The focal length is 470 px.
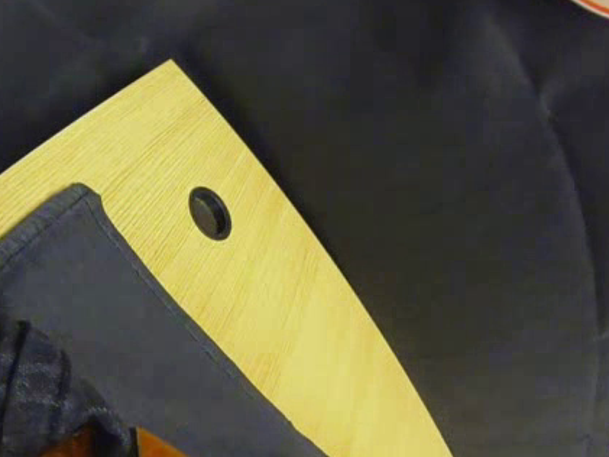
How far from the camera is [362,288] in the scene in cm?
65.1

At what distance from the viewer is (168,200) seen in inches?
15.29

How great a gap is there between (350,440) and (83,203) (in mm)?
445

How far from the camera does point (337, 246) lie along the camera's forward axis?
61.4cm

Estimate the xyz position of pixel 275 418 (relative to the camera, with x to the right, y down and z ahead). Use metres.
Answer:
(-0.014, 0.195, 0.396)

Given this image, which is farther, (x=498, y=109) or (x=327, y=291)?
(x=327, y=291)

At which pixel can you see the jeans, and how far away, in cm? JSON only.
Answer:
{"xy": [119, 342], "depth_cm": 28.4}

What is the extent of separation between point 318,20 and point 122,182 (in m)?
0.26

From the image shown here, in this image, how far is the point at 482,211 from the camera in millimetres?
507

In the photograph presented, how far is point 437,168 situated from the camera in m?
0.49

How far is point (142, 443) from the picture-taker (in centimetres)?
11.8

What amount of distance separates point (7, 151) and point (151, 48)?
259 millimetres

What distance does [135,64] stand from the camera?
0.48 m

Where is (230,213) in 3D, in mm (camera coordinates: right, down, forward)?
(-74, -17, 463)

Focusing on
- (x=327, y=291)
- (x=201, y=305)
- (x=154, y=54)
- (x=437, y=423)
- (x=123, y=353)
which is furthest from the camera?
(x=437, y=423)

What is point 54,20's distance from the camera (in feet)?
1.33

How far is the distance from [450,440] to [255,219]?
72.4 cm

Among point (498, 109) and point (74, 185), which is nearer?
point (74, 185)
